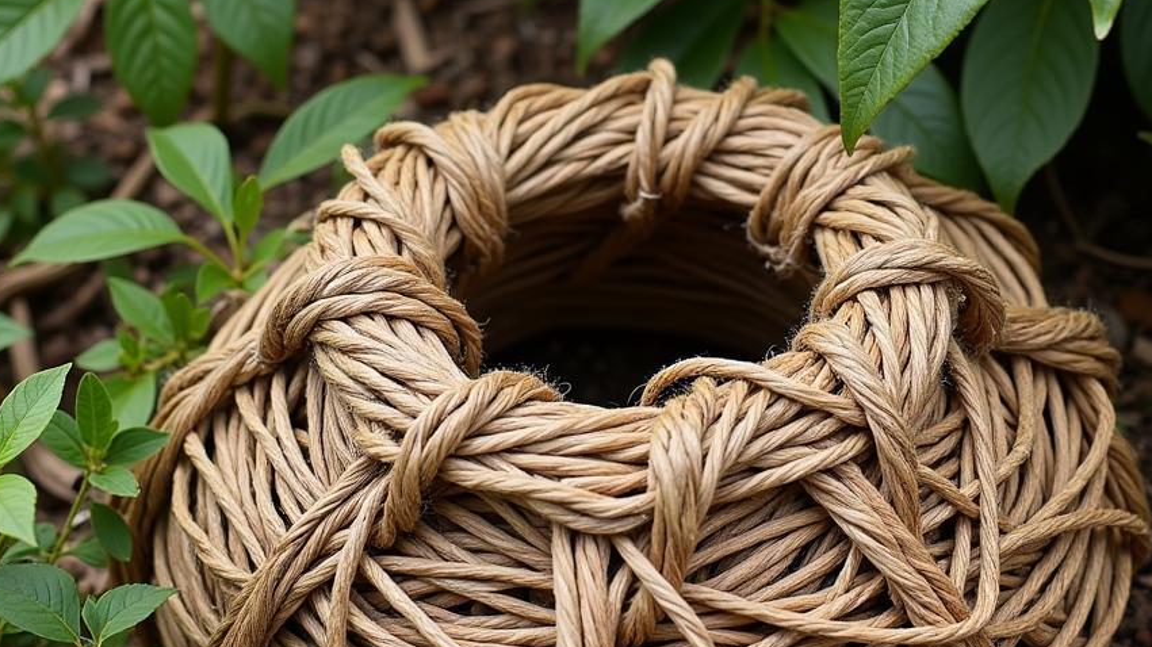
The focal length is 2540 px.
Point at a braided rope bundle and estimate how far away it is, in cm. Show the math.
Pixel: (668, 527)
Edge pixels: (169, 450), (1147, 533)
Apparent span = √((1147 - 169)² + (533 - 450)²) = 982 px
Physical span ≈ 28.0 cm
Distance from the camera = focal length × physical span / apparent span = 2540 × 28.0 / 982 = 72.4 cm
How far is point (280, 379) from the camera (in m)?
0.759
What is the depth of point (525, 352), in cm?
95.0
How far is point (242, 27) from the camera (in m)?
0.925
